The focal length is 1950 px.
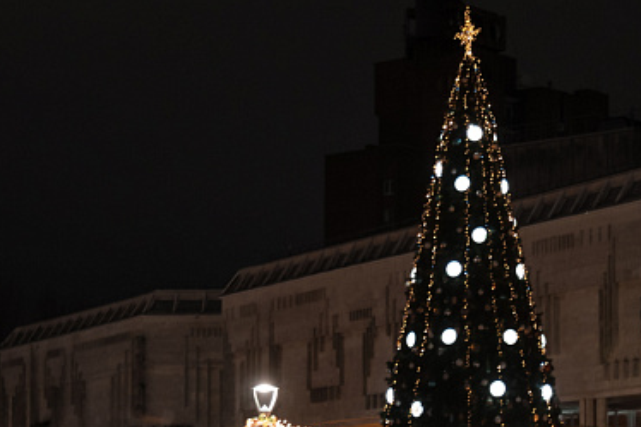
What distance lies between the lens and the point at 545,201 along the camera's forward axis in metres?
70.3

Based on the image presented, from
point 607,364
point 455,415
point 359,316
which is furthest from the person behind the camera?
point 359,316

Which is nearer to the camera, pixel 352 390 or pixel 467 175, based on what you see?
pixel 467 175

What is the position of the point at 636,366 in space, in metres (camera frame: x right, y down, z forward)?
(10.48, 5.05, 64.21)

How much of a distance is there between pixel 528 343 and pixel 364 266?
39203 mm

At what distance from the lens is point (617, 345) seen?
65.1m

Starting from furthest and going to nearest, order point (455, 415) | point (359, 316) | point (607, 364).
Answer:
point (359, 316)
point (607, 364)
point (455, 415)

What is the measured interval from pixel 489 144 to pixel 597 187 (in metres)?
28.6

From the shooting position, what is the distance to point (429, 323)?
38.5 meters

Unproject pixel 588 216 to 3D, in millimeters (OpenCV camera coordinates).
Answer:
(9104, 109, 65966)

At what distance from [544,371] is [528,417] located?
99 centimetres

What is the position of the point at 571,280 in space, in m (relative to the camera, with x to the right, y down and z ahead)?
(8.65, 2.30, 66.91)

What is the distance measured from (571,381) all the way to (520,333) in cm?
2959

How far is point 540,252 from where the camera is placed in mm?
68619

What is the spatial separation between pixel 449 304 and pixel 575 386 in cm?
2974

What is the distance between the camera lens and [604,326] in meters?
65.6

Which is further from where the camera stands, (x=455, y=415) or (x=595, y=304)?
(x=595, y=304)

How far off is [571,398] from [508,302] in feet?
99.6

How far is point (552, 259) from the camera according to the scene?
6790cm

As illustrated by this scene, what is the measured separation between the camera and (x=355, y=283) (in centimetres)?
7811

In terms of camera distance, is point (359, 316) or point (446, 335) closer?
point (446, 335)

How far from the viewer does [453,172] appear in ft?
129

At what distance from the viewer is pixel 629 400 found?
69376mm
